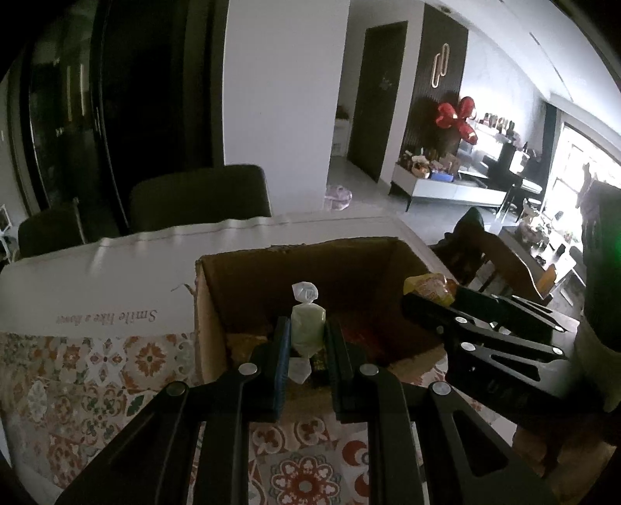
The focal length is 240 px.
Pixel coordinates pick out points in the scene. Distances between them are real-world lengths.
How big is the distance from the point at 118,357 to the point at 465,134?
2.80m

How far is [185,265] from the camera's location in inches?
16.32

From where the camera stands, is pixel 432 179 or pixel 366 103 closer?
pixel 432 179

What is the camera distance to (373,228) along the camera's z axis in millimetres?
561

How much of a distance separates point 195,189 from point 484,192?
3215 mm

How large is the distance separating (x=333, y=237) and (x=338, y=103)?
351.7 cm

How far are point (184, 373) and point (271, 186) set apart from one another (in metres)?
1.19

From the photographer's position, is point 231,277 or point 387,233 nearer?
point 231,277

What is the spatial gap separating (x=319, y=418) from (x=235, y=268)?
0.20 meters

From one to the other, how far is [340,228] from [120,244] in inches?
21.06

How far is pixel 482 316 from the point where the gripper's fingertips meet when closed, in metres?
0.12

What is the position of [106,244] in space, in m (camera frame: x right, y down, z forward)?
(-0.499, -0.049, 0.435)

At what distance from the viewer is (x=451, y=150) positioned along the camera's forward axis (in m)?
2.06

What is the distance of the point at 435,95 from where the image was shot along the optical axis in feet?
5.62

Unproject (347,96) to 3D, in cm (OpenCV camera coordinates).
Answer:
(57.8, -245.5, 284.2)

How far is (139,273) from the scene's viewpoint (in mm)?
385

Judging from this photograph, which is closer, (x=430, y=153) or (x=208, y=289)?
(x=208, y=289)

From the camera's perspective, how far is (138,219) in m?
0.47

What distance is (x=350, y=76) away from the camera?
2.62 m

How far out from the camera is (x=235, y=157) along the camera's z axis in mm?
1115

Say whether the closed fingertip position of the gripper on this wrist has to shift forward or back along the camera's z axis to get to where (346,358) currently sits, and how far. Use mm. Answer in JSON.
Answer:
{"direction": "back", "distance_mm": 42}

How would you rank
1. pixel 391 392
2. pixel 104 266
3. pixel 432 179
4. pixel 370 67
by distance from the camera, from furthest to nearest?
pixel 370 67, pixel 432 179, pixel 104 266, pixel 391 392

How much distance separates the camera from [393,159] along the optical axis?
2.29m

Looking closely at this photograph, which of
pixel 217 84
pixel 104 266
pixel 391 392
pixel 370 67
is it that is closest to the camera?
pixel 391 392

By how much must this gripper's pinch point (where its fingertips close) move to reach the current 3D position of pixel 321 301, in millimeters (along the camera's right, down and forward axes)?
(18, 13, 177)

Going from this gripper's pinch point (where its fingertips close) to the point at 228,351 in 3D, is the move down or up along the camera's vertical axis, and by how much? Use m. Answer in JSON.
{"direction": "down", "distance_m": 0.069}

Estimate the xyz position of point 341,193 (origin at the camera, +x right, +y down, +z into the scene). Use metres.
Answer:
(0.257, -0.542, 1.759)
